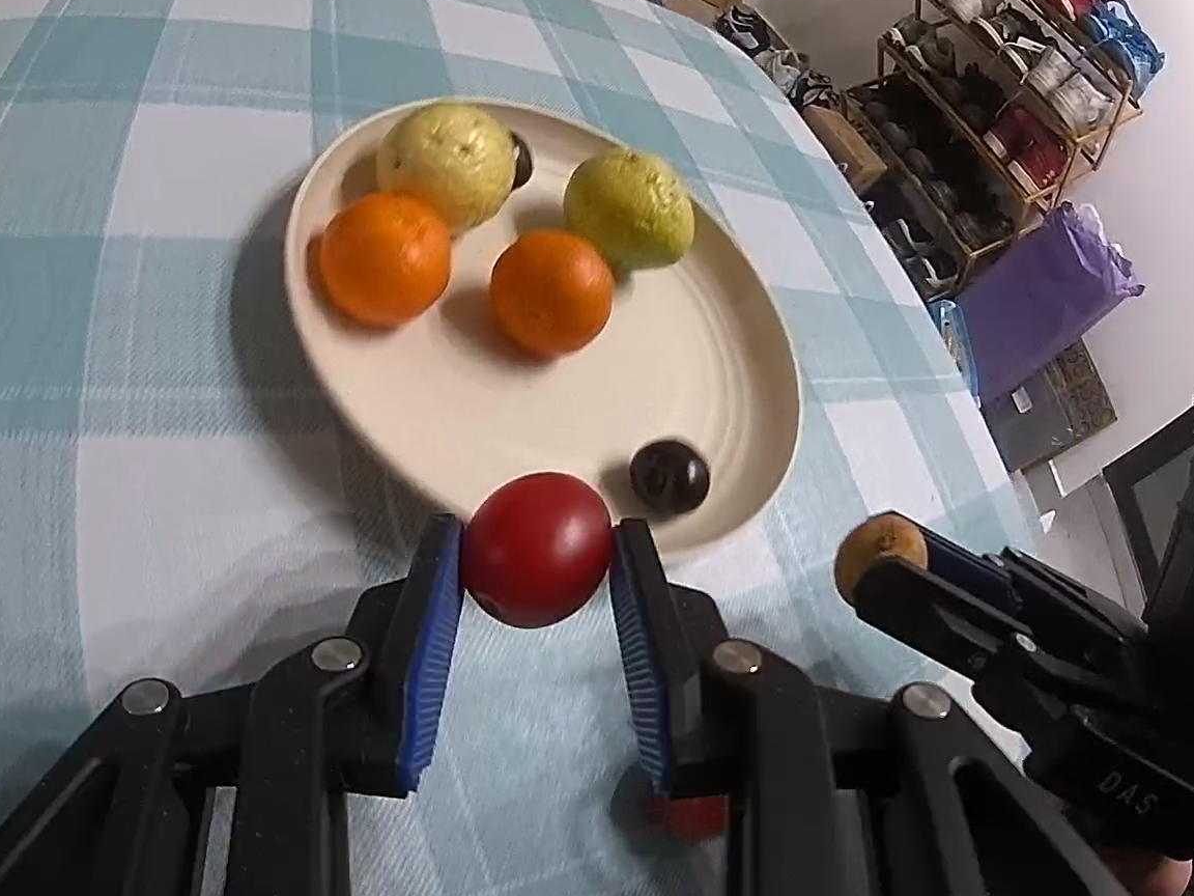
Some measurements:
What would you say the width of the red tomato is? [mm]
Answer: Probably around 34 mm.
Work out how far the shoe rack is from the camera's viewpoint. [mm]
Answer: Roughly 1347 mm from the viewpoint.
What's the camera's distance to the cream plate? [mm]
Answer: 233 mm from the camera.
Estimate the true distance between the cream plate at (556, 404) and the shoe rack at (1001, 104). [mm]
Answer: About 1897 mm, straight-line.
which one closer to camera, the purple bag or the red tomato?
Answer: Closer: the red tomato
